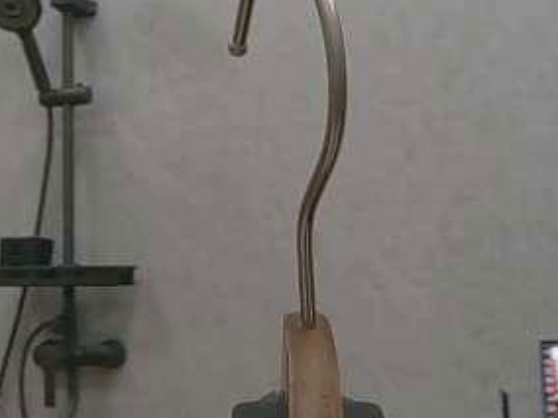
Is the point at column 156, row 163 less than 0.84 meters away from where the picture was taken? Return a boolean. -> false
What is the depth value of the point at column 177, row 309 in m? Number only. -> 1.56
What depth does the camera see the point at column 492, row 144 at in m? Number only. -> 1.43
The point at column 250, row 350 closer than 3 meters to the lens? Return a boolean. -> true
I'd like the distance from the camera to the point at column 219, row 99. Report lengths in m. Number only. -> 1.56
